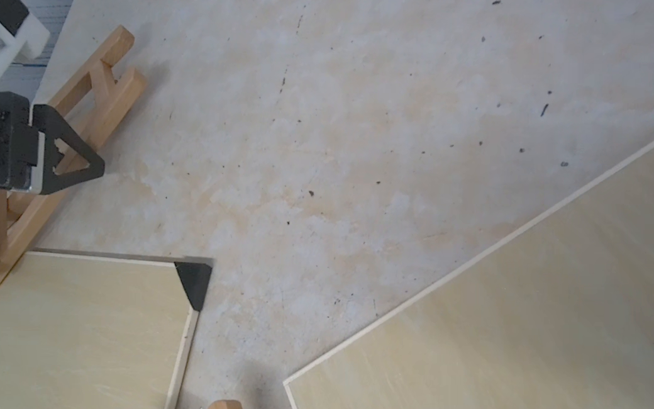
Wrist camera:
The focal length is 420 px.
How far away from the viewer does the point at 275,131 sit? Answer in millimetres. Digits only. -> 345
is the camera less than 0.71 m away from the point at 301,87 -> Yes
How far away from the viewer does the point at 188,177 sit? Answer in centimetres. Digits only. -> 37.3
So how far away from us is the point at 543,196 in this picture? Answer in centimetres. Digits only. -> 23.1
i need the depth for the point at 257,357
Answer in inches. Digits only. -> 10.6
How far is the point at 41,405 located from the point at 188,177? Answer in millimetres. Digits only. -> 230
